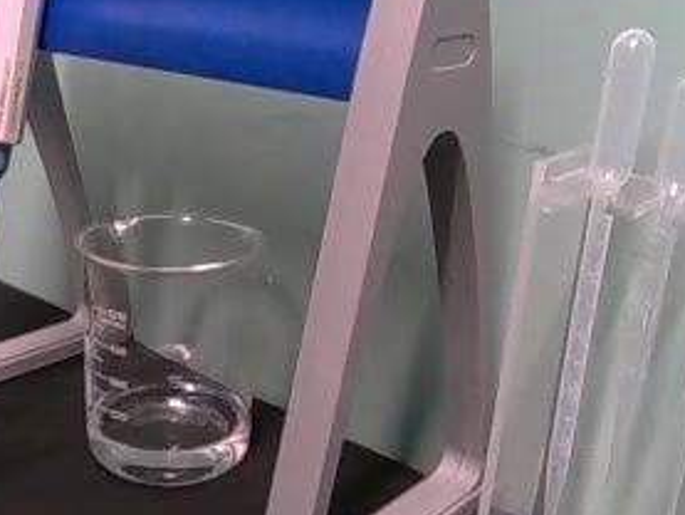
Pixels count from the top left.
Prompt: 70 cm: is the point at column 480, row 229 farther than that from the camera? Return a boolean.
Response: False

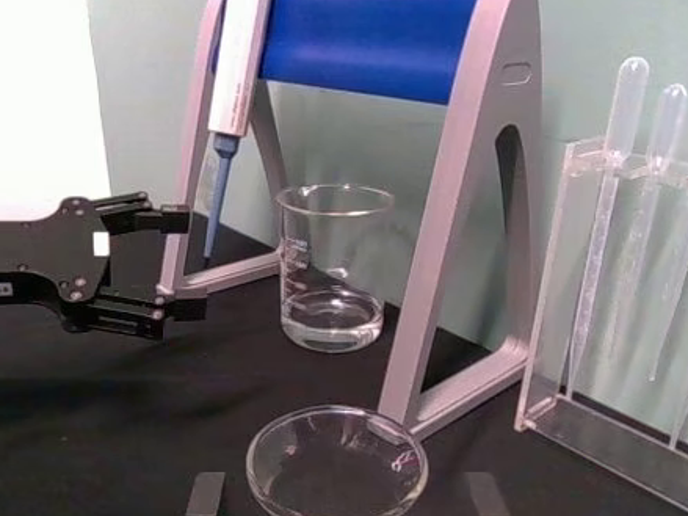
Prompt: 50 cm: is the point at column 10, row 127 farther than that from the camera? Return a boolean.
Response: True

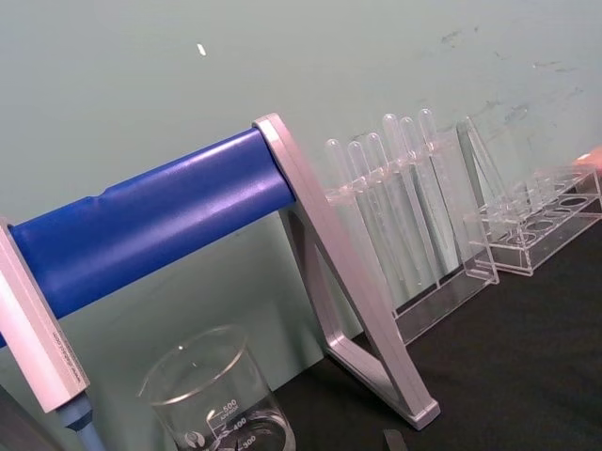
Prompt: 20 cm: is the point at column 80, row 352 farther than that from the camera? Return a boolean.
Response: True

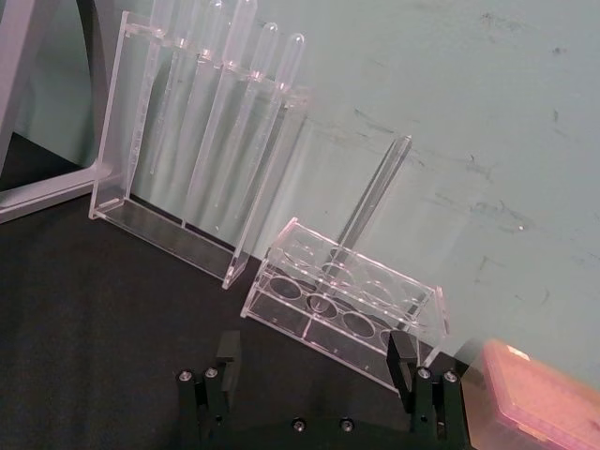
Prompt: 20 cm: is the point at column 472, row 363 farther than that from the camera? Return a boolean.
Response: True

